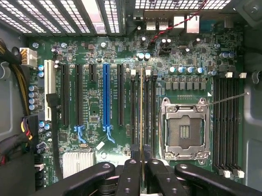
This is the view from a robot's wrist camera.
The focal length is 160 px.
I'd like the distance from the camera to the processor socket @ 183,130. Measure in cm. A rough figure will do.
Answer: Maybe 24cm.
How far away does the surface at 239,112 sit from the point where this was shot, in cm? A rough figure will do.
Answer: 24cm.
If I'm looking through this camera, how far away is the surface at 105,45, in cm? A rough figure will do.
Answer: About 24cm from the camera.
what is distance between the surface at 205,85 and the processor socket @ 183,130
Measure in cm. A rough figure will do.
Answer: 7cm or so.
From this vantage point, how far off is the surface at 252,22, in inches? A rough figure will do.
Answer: The camera is 7in from the surface at 252,22.
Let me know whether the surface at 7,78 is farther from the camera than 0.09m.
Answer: Yes
